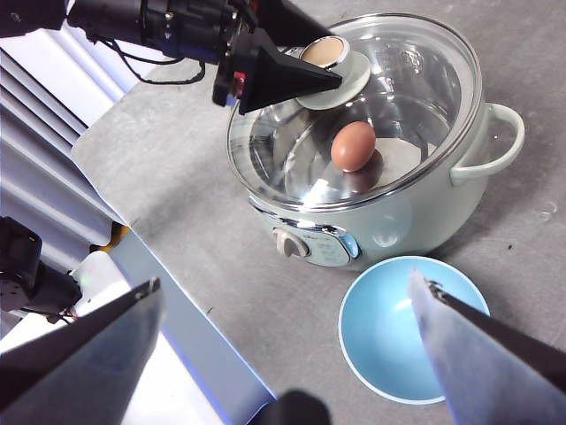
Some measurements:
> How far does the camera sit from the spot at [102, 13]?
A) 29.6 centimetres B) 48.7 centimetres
A) 29.6 centimetres
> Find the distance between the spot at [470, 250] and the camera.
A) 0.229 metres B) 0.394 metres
B) 0.394 metres
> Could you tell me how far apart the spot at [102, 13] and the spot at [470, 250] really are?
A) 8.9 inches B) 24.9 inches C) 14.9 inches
C) 14.9 inches
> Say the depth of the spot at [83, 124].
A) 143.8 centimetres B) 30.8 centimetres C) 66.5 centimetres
A) 143.8 centimetres
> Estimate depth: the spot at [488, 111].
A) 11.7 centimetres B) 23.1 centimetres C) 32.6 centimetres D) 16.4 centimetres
C) 32.6 centimetres
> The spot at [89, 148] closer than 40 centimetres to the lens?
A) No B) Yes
A) No
